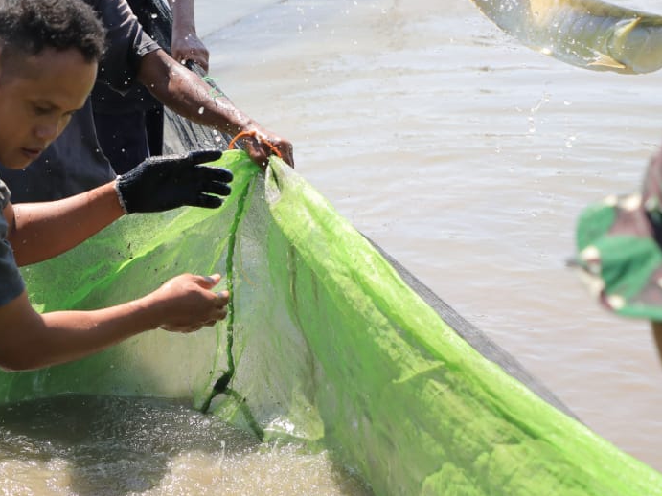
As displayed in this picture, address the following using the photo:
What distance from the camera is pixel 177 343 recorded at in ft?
11.3

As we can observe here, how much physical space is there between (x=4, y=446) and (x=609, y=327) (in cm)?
230

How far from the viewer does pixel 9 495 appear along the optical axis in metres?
3.04

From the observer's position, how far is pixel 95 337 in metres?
2.32

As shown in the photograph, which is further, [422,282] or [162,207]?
[422,282]

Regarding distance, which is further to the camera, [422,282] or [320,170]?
[320,170]

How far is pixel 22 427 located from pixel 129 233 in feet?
2.17

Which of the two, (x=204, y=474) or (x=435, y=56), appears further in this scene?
(x=435, y=56)

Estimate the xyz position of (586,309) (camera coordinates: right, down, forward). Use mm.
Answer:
(985, 238, 4578)

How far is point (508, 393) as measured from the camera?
2.12 metres

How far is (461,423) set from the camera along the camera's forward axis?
225cm

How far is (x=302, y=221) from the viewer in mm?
2851

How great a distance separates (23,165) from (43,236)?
57 cm

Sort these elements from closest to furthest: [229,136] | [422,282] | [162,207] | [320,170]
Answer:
[162,207] < [229,136] < [422,282] < [320,170]

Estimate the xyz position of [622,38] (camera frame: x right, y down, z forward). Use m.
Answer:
(0.92, -0.66, 3.75)

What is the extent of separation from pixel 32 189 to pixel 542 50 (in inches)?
70.7

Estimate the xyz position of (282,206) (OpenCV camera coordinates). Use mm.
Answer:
(-125, -106, 2946)

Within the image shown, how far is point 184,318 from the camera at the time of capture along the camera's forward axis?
249 cm

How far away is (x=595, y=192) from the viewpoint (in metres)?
5.78

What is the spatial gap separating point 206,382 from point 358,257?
3.33 ft

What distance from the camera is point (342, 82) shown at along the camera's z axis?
25.8 feet

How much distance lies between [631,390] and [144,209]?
1937 mm

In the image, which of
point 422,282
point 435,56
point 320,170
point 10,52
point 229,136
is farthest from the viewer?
point 435,56
